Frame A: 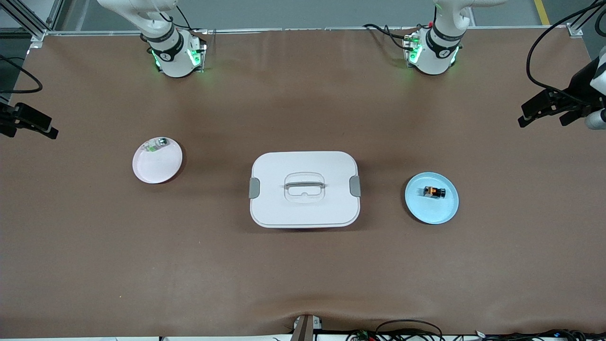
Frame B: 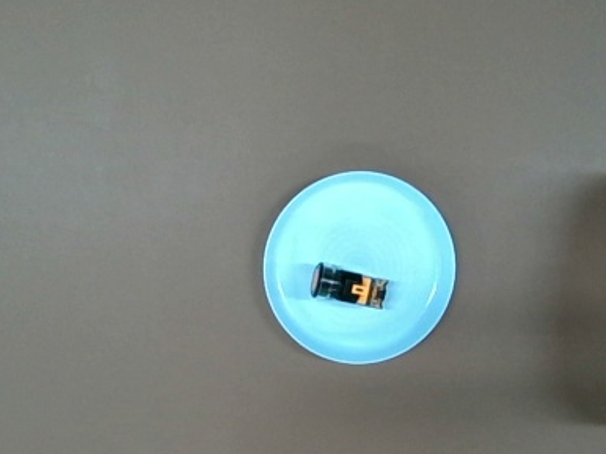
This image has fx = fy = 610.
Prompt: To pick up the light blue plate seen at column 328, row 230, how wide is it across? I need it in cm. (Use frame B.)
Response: 18.9 centimetres.

